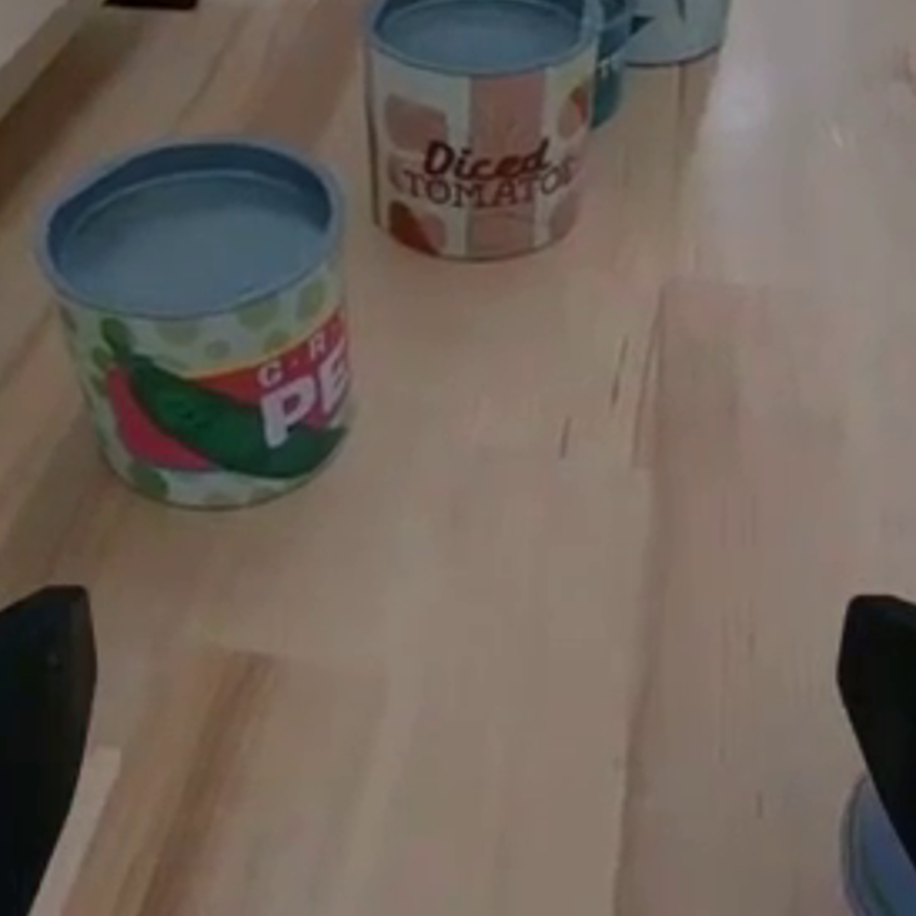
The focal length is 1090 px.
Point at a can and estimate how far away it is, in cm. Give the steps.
Location: (192, 239)
Edge pixels: (187, 143), (201, 507)
Span in pixels = √((201 − 187)² + (507 − 143)²) = 364 px
Physical span ≈ 8.4 cm
Depth = focal length × physical span / span in pixels = 1090 × 8.4 / 364 = 25.2 cm
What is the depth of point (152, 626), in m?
0.228
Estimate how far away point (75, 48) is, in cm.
40.4
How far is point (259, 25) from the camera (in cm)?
41.1
